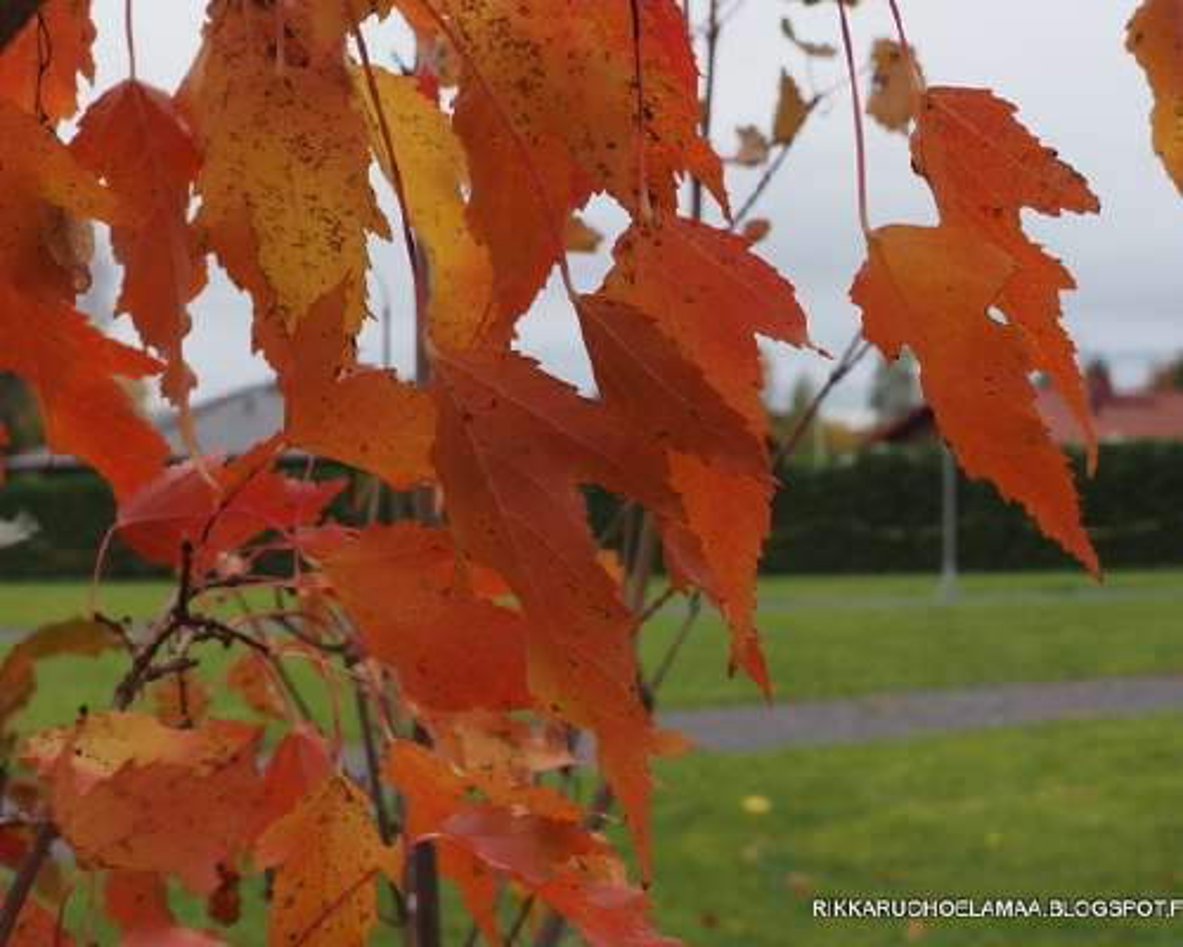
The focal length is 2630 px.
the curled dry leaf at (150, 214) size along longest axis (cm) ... 6
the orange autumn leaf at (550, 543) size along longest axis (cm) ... 8
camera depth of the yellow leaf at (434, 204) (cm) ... 47
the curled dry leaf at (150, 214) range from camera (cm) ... 46
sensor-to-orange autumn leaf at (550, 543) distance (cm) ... 40
